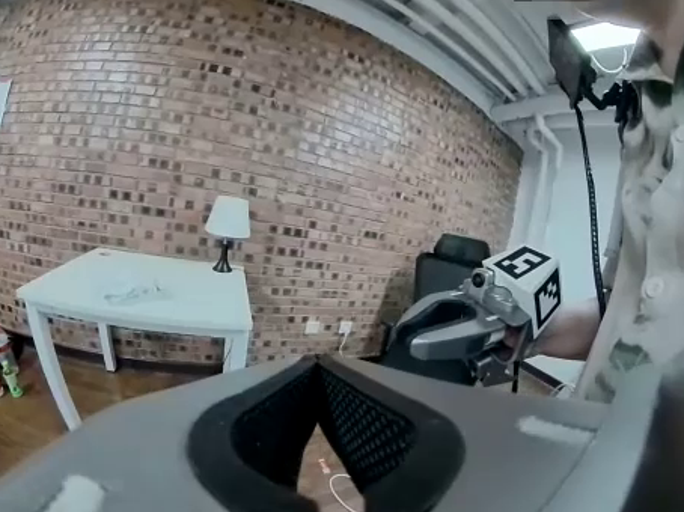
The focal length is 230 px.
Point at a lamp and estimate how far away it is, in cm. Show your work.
Pixel: (226, 222)
Edges: (210, 234), (249, 234)
Size in the image = 249 - 210 = 39 px
Actual size ≈ 17.4 cm
Depth = focal length * actual size / size in the image = 230 * 17.4 / 39 = 102.6 cm
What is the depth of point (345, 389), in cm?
8.7
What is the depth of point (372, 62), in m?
1.18
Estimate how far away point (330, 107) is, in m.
1.17
